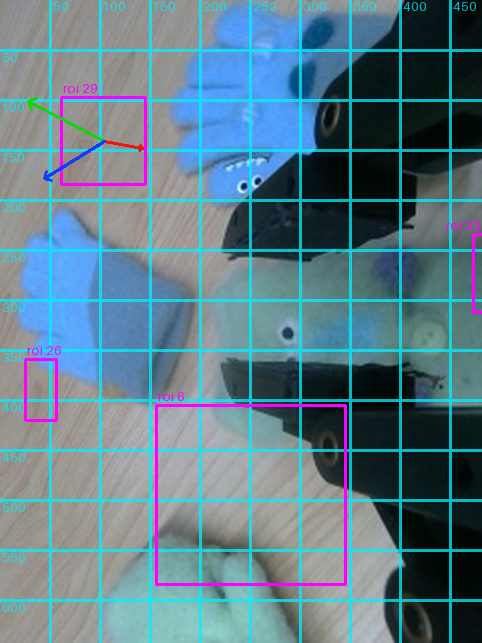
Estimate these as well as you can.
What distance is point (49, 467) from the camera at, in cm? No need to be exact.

Point (49, 467) appears at a camera distance of 25 centimetres.

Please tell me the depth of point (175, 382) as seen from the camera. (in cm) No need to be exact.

Point (175, 382) lies at roughly 21 centimetres from the camera.

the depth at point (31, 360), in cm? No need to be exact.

Point (31, 360) has a depth from the camera of 27 centimetres.

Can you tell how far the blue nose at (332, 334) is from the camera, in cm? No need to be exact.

Measured from the camera, the blue nose at (332, 334) is 15 centimetres away.

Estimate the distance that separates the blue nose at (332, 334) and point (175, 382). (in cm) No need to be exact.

Taking depth into account, the blue nose at (332, 334) and point (175, 382) are 9 centimetres apart.

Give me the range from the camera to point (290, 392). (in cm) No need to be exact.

Point (290, 392) sits 7 centimetres from the camera.

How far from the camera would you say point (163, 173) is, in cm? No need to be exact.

From where the picture was taken, point (163, 173) is about 23 centimetres away.

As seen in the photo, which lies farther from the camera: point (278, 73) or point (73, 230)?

When point (278, 73) and point (73, 230) are compared by camera distance, the farther is point (73, 230).

